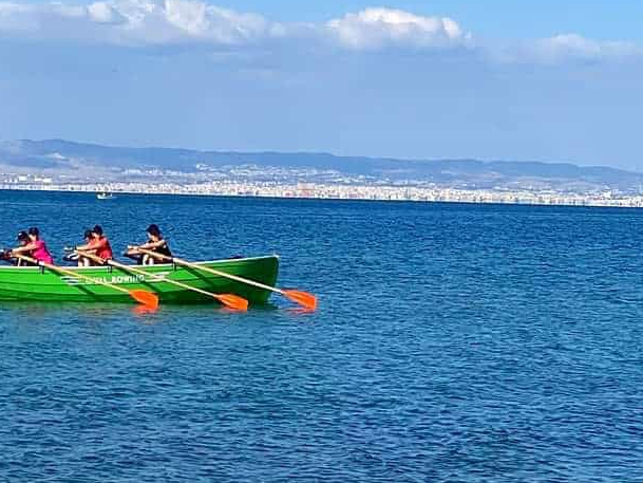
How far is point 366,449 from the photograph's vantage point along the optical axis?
25.9m

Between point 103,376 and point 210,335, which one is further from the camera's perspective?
point 210,335

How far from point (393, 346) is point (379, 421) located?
43.1 feet

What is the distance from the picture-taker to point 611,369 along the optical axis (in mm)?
38930

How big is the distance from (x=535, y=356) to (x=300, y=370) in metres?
8.37

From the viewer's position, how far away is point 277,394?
105 feet

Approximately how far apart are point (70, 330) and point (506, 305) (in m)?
21.9

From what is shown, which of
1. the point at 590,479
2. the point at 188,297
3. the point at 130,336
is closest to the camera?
the point at 590,479

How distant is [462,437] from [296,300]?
25168 mm

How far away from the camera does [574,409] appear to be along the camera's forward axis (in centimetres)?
3170

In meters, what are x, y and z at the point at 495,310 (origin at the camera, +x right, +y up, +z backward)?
(6.79, -2.67, -56.17)

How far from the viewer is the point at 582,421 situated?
98.9 feet

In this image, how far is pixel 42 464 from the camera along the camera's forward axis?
78.1 feet

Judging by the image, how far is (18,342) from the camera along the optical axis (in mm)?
39195

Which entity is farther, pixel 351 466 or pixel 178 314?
pixel 178 314

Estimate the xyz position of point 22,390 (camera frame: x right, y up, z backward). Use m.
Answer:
(-6.60, -3.29, -31.26)

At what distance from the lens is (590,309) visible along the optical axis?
5865 cm

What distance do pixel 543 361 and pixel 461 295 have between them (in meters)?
23.0

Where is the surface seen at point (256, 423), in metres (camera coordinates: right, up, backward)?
(-1.31, -3.61, -28.42)

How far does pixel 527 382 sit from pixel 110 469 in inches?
587

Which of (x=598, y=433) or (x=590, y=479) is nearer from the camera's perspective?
(x=590, y=479)

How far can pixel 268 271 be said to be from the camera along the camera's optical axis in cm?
5135

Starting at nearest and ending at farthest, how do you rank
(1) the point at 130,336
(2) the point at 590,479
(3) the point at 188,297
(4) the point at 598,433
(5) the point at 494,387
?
(2) the point at 590,479, (4) the point at 598,433, (5) the point at 494,387, (1) the point at 130,336, (3) the point at 188,297
